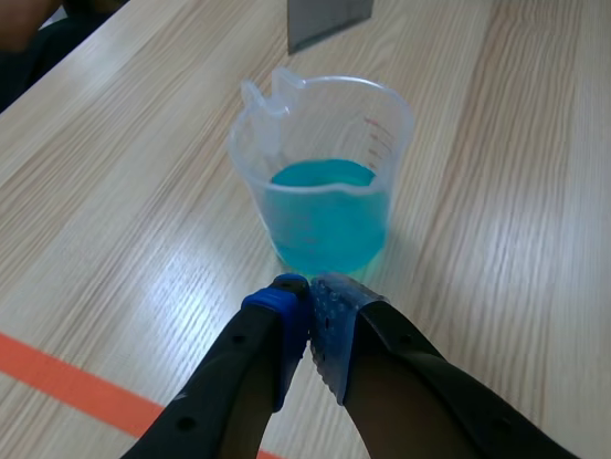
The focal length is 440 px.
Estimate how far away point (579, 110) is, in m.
0.340
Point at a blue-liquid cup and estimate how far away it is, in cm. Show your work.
Position in the image: (317, 148)
Edges: (289, 264), (334, 76)
Apparent size = √((334 − 289)² + (264 − 76)²) = 193 px
Real size ≈ 11.1 cm
Depth = focal length × real size ÷ apparent size = 440 × 11.1 ÷ 193 = 25.3 cm
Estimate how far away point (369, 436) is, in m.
0.097
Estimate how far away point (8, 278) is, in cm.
29.5
